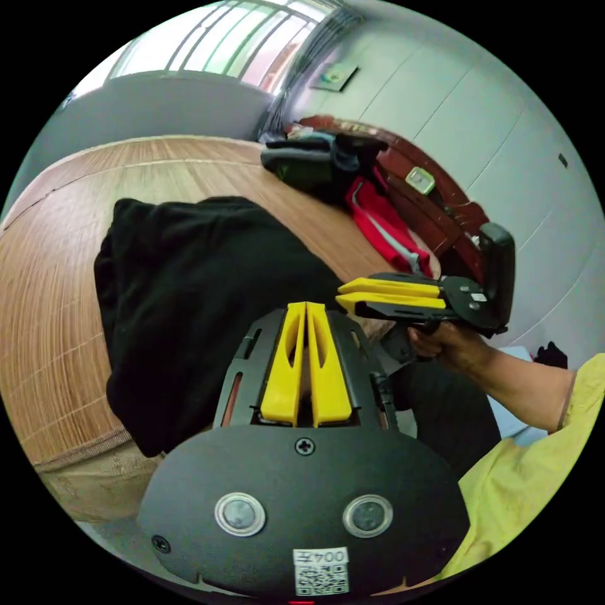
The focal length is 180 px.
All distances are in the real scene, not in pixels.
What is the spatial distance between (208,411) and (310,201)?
0.766 meters

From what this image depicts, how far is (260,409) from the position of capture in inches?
2.49

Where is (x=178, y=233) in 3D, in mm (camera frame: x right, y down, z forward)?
(-177, -105, 198)

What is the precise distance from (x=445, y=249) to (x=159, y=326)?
1339 millimetres

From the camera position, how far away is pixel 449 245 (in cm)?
87.1

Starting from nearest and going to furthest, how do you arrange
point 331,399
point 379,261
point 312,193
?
point 331,399, point 379,261, point 312,193

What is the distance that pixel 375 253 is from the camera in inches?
24.86

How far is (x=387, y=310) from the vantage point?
146mm

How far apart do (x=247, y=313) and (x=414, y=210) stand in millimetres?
1282

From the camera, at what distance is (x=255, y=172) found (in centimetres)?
64.3

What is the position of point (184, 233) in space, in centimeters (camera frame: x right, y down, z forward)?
(-17.0, -10.6, 20.4)

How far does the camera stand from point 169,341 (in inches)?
5.68

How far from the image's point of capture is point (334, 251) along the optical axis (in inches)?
19.04

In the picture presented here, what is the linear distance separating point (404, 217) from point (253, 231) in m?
1.144

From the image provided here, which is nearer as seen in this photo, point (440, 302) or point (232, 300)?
point (440, 302)

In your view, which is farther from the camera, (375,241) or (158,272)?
(375,241)

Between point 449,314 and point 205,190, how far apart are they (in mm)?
601

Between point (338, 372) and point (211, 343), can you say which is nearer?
point (338, 372)

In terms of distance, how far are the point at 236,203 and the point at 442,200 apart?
133.6 cm

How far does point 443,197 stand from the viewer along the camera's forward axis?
0.864 meters

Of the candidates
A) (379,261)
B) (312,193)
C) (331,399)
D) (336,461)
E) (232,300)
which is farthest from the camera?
(312,193)

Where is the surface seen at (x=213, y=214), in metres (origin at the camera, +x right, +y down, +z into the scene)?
(-0.151, -0.155, 0.248)

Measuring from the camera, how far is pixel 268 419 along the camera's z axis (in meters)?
0.060
